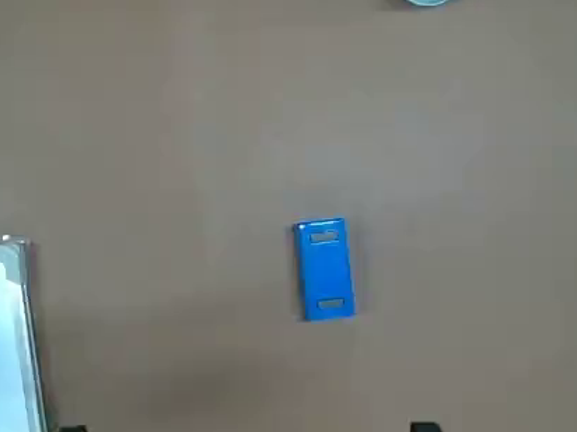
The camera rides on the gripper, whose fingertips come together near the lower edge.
The blue eraser at <321, 241> is positioned to the gripper's right.
